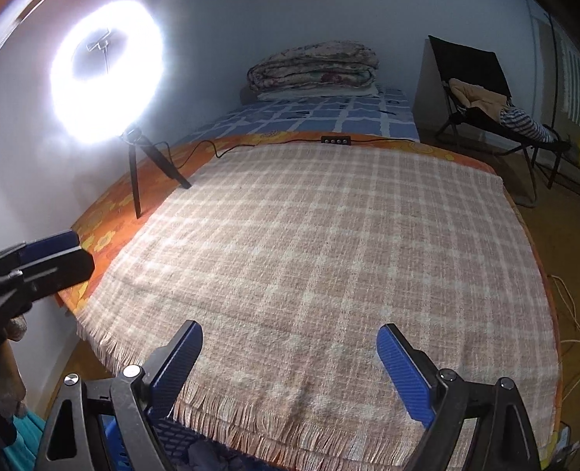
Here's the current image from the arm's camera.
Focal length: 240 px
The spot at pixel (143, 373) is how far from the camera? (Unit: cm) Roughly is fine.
6 centimetres
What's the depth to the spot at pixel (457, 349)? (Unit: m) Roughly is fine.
0.16 metres
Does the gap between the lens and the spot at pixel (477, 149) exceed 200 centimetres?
no
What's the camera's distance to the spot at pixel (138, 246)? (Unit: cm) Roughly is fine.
35 centimetres
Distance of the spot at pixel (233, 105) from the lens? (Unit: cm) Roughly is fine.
129 centimetres
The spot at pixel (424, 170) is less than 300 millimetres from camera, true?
no
